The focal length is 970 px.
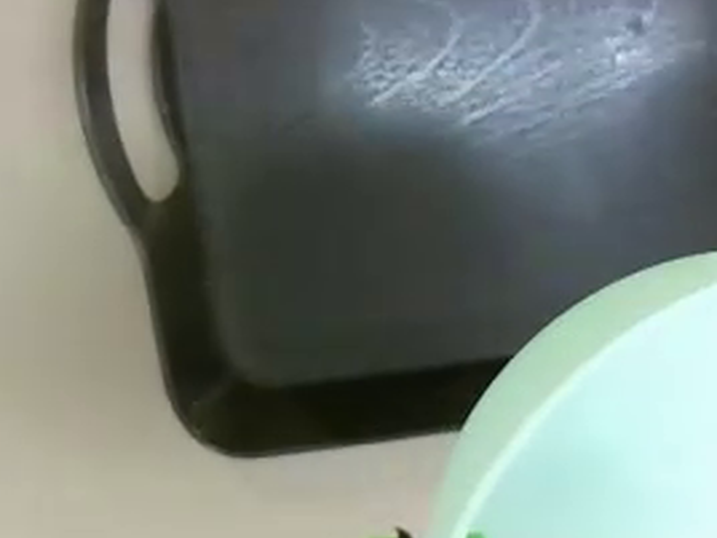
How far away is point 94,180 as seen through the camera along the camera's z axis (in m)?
0.354

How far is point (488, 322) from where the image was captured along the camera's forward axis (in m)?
0.396

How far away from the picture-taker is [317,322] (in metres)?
0.383

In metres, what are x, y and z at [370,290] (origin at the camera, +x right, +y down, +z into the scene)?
(0.005, 0.009, 0.385)

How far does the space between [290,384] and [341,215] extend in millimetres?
70

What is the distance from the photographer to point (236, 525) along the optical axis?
398mm

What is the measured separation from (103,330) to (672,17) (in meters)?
0.266

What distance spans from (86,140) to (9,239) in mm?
48

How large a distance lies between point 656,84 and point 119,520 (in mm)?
288

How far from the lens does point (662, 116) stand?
15.47 inches

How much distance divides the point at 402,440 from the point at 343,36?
16.7cm

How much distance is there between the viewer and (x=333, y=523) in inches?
16.00

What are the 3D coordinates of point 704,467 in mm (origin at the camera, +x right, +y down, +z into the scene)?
(62, 36, 164)

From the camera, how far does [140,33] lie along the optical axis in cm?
34.5

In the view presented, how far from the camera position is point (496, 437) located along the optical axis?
135 millimetres

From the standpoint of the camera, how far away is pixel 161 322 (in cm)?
37.0

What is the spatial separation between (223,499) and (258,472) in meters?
0.019

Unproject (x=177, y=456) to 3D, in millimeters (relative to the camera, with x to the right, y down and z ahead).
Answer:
(-73, 76, 385)
